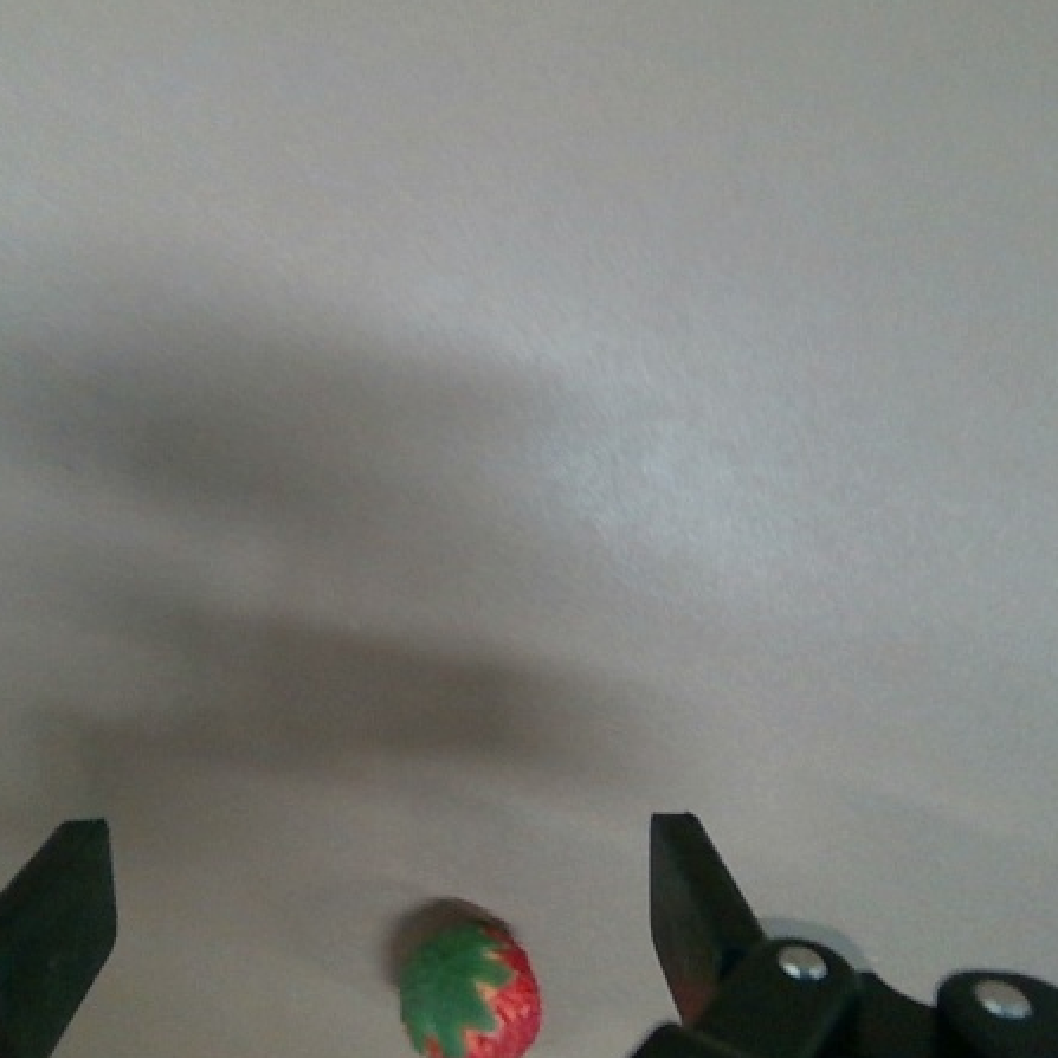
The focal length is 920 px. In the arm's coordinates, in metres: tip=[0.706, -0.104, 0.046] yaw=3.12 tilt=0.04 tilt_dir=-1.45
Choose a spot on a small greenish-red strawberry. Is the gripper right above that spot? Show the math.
Small greenish-red strawberry: pixel (472, 1011)
Spot straight below the gripper: (396, 746)
Error right in the picture ≈ 0.016 m
Error up in the picture ≈ -0.050 m
Picture right, in the arm's axes = (cos(yaw), sin(yaw)) = (cos(3.12), sin(3.12)) = (-1.000, 0.022)
Picture up, in the arm's axes = (-sin(yaw), cos(yaw)) = (-0.022, -1.000)
Move = error right * picture right + error up * picture up = 0.016 * (-1.000, 0.022) + (-0.050) * (-0.022, -1.000) = (-0.015, 0.050) m
Goal = tip + move = (0.706, -0.104) + (-0.015, 0.050) = (0.691, -0.054) m
Distance to move = sqrt((-0.015)^2 + 0.050^2) = 0.052 m
Lined up (within 0.02 m)? 0.052 >= 0.02, so no
